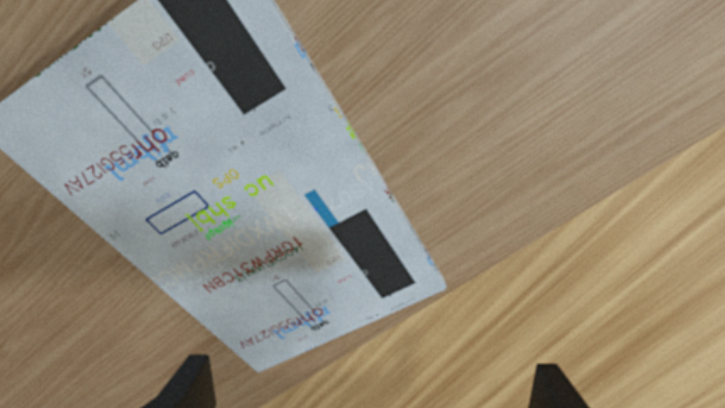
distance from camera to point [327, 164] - 0.182 meters
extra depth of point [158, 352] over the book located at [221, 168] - 0.067 meters
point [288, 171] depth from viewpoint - 0.183 meters
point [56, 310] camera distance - 0.225 meters
